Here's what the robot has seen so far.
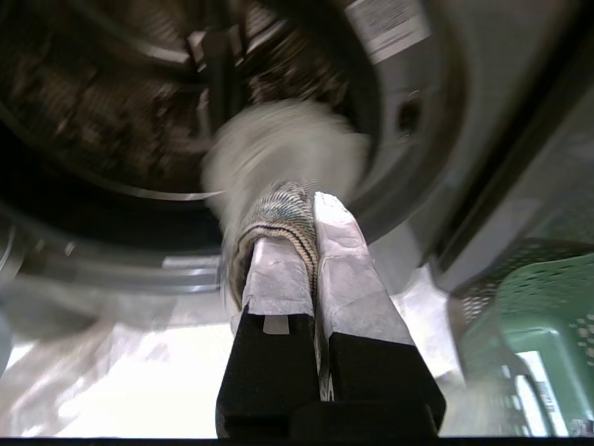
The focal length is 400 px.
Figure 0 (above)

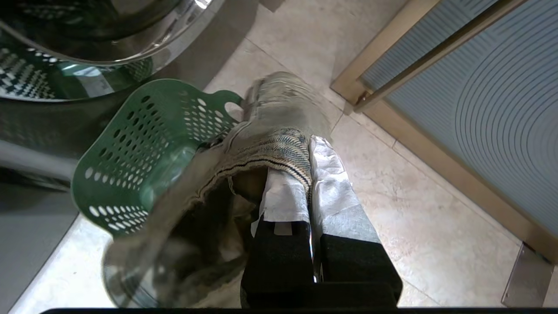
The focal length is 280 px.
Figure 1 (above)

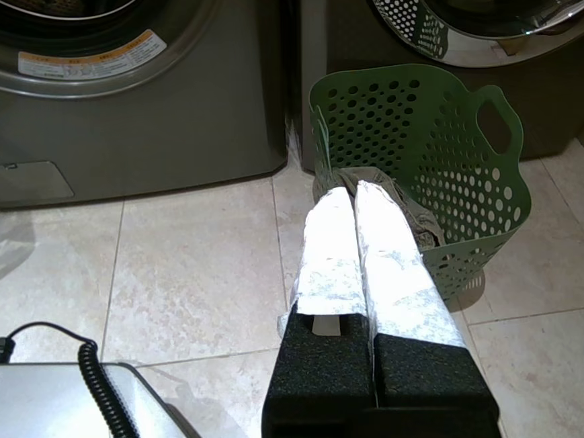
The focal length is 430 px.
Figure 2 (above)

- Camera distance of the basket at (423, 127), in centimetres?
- approximately 87.3cm
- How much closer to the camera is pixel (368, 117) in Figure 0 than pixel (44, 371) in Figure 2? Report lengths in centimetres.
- 14.3cm
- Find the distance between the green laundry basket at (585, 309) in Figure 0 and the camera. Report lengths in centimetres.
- approximately 79.5cm
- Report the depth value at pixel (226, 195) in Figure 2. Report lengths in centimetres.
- approximately 103.2cm
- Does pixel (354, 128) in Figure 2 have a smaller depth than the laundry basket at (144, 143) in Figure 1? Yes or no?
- no
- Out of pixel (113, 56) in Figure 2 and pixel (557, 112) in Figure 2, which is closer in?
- pixel (113, 56) in Figure 2
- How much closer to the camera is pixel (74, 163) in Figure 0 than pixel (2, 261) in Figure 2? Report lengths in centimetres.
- 37.9cm
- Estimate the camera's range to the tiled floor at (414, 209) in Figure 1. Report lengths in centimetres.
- approximately 93.7cm
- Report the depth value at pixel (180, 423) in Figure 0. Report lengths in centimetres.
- approximately 85.6cm
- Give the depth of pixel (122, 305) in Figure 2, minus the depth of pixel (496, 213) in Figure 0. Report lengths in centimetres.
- 31.3cm
